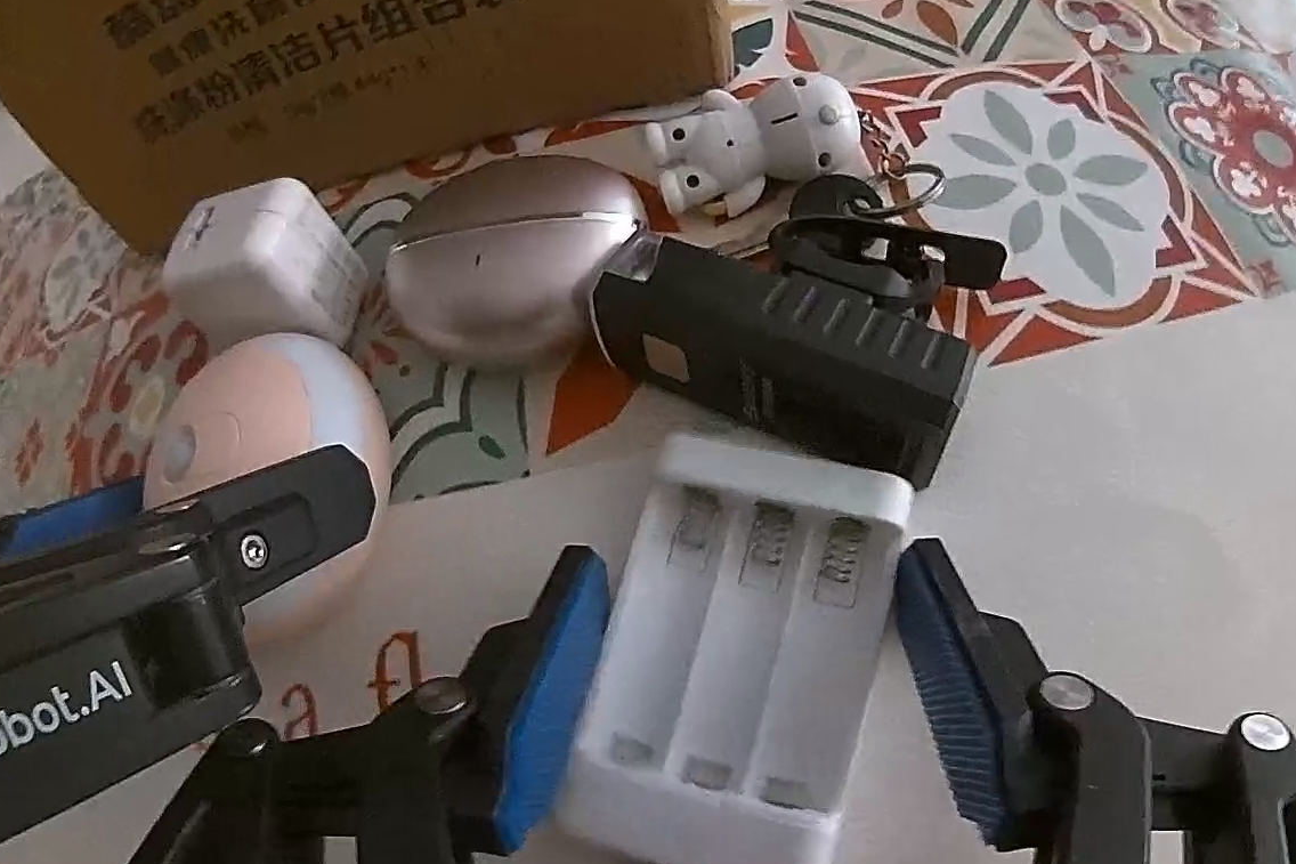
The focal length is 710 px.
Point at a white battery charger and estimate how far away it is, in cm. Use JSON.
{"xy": [715, 743], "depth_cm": 10.3}
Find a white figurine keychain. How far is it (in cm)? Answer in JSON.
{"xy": [798, 130], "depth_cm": 15.4}
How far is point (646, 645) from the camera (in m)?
0.111
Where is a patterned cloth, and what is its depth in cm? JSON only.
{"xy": [1191, 95], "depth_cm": 18.5}
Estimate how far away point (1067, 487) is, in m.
0.131
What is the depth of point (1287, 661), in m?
0.107
